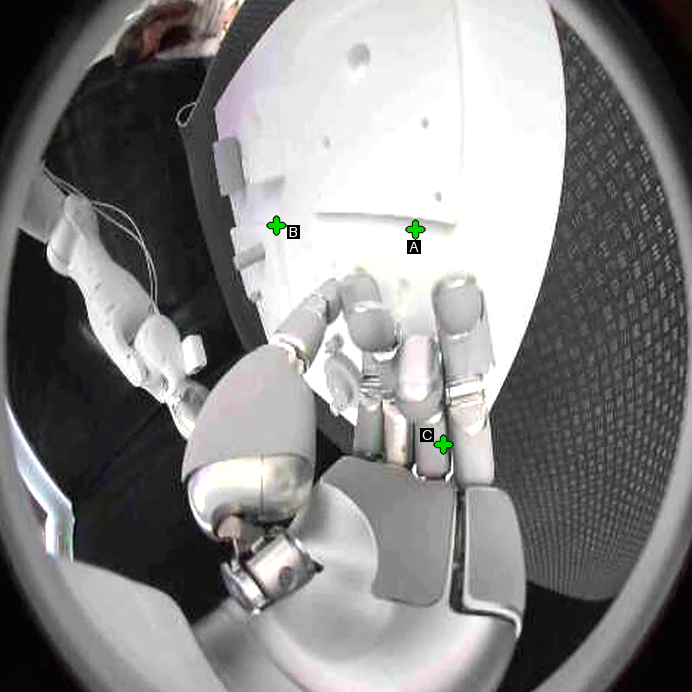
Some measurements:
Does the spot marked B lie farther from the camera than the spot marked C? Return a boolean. True
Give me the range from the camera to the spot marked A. Depth: 10.7 cm.
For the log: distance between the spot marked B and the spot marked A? approx 15.9 cm
